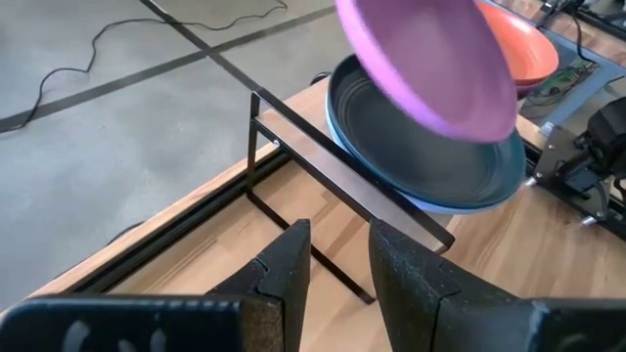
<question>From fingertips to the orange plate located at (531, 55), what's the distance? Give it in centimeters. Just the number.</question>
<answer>42.4</answer>
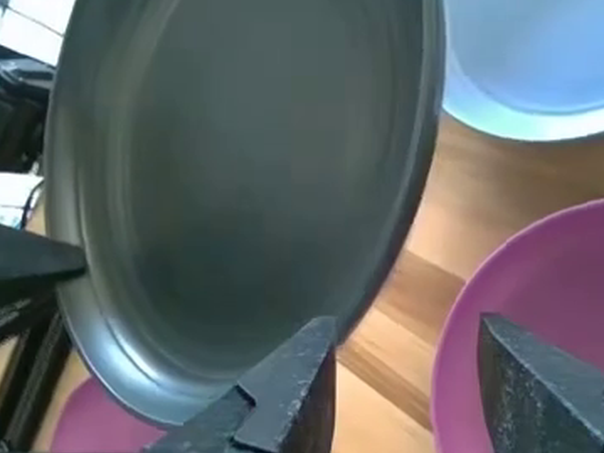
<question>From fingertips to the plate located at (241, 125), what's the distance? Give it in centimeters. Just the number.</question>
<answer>11.0</answer>
